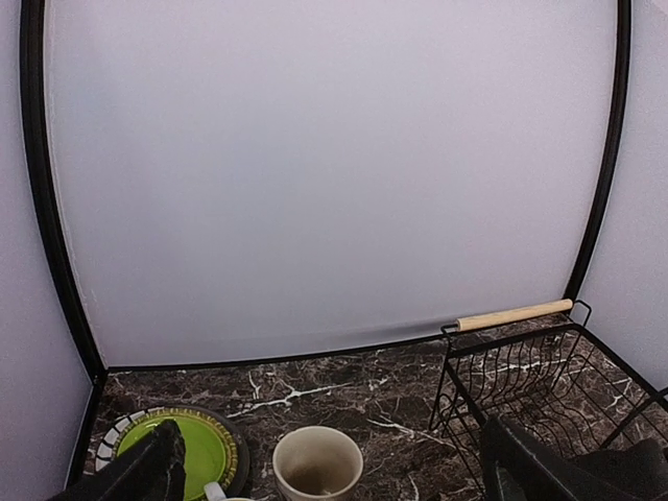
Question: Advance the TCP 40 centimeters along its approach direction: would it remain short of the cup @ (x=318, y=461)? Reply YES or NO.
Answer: NO.

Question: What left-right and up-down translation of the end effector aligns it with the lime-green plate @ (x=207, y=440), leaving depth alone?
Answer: 16.6 centimeters left, 32.5 centimeters down.

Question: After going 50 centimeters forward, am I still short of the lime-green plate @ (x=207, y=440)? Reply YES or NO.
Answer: NO.

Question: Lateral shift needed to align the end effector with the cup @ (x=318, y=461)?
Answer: 1.1 centimeters left.

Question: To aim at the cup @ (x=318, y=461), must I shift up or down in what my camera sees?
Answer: Down.

